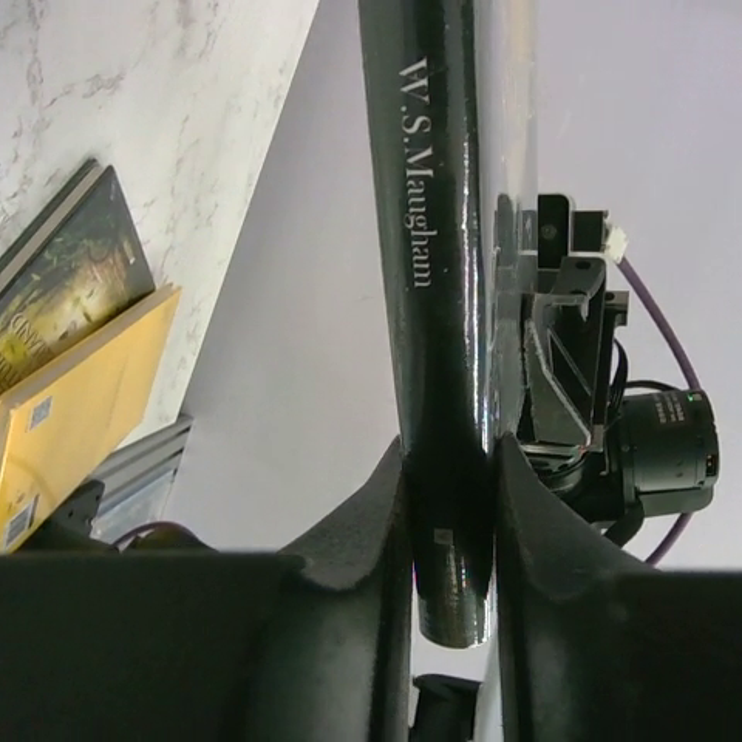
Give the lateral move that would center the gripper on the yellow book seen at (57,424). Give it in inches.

For the yellow book seen at (57,424): 10.1 inches left.

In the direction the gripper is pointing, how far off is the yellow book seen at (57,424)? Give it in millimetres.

About 139 millimetres along the axis.

